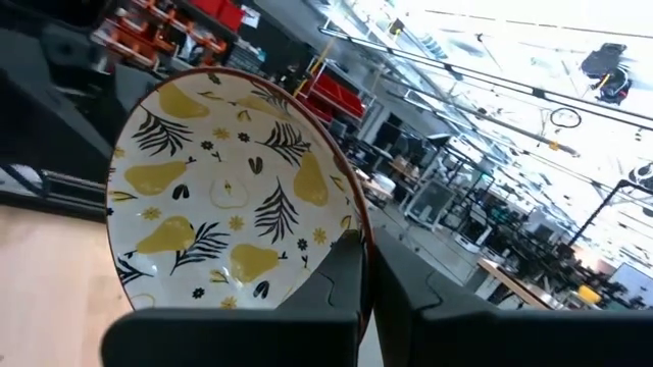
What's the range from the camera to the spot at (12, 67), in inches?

5.9 inches

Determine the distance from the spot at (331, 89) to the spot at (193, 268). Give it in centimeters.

499.1 centimeters

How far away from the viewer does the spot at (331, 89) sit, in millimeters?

4920 millimeters

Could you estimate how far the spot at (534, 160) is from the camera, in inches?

177.4 inches

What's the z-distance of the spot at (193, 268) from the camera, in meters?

0.155 meters

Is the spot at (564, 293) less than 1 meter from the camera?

Nope

